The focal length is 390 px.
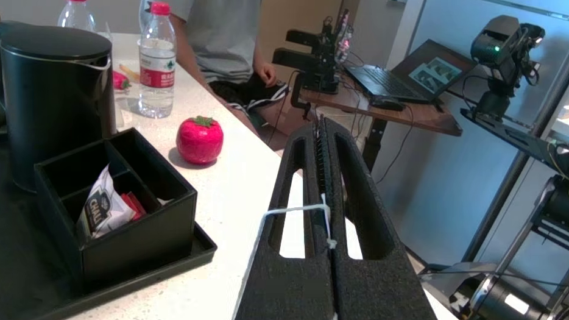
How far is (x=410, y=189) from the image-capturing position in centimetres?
177.6

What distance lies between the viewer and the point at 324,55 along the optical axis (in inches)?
48.62

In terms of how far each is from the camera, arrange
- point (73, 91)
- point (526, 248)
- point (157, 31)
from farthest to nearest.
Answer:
point (526, 248) > point (157, 31) > point (73, 91)

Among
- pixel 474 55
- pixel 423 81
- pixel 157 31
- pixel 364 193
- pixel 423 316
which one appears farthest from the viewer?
pixel 423 81

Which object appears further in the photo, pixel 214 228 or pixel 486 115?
pixel 486 115

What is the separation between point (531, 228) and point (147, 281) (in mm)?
1072

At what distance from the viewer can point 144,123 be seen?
0.730m

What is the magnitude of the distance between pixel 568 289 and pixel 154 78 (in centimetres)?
114.7

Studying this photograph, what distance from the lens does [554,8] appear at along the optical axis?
1260 millimetres

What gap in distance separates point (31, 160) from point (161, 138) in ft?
0.788

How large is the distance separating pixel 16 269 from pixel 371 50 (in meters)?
3.600

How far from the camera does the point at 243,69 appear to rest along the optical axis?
1431 mm

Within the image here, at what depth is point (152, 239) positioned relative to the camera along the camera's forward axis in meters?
0.403

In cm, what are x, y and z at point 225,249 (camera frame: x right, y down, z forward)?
(-7.1, 10.8, 47.7)

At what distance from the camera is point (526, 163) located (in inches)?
54.71

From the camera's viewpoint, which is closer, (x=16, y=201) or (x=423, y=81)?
(x=16, y=201)

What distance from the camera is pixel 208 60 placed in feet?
4.484

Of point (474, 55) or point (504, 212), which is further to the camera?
point (504, 212)

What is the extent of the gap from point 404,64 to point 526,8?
1.456 ft

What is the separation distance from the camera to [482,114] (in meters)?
1.206

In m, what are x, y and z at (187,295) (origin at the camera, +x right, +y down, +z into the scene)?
(-0.100, 0.140, 0.409)

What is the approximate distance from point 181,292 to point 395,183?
156.5cm

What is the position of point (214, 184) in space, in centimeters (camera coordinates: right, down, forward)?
(-10.6, 3.8, 59.5)
